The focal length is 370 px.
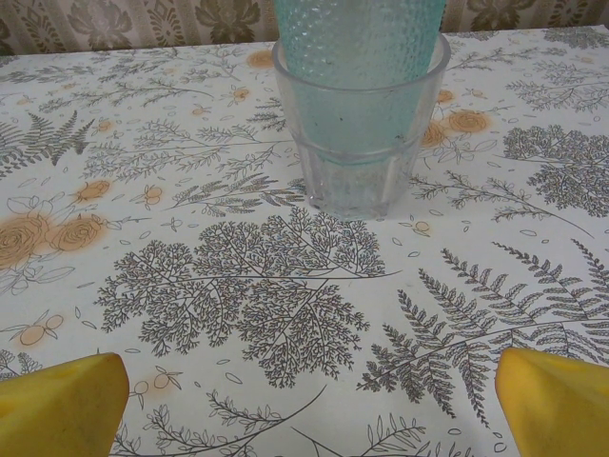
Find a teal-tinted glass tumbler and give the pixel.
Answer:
(362, 114)

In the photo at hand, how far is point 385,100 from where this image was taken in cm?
15.9

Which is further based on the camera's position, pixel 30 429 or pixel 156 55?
pixel 156 55

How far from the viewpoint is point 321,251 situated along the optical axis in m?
0.210

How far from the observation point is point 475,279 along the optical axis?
0.193m

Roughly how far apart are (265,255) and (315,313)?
0.046 m

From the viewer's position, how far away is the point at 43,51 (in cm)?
42.7

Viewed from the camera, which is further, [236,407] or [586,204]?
[586,204]

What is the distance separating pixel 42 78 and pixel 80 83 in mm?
49

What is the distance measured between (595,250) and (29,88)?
0.484 metres

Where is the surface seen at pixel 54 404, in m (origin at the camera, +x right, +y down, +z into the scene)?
(-0.047, 0.033, 0.069)

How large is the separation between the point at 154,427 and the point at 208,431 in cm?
2.4

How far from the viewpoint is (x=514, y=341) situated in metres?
0.170

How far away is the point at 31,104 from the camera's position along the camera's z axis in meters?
0.341

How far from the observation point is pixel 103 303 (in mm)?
197

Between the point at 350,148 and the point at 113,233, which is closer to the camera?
the point at 350,148

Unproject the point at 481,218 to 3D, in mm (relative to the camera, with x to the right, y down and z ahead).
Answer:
(103, -6, 220)

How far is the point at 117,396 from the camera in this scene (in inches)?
3.55
